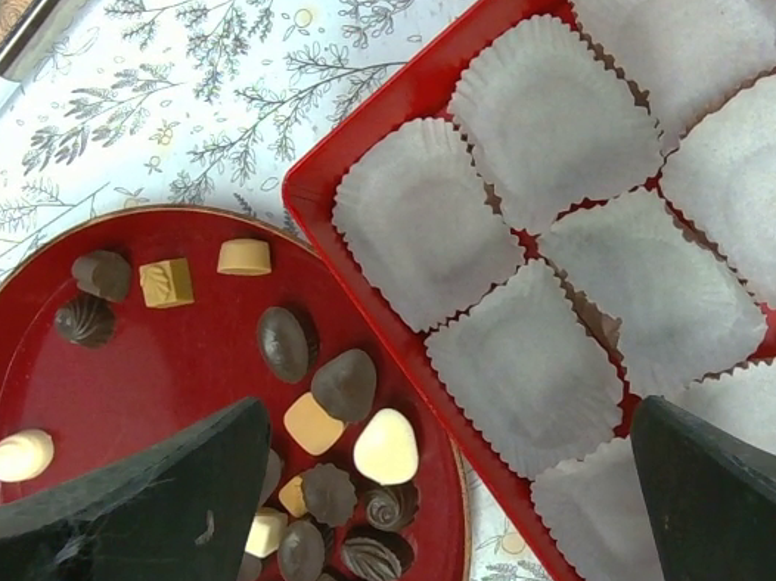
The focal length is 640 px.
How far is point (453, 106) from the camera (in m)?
0.274
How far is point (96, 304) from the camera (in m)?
0.337
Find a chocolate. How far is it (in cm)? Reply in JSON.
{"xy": [344, 381], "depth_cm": 29.5}
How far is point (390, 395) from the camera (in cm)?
30.1
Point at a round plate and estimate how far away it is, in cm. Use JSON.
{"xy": [114, 395], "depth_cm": 34.9}
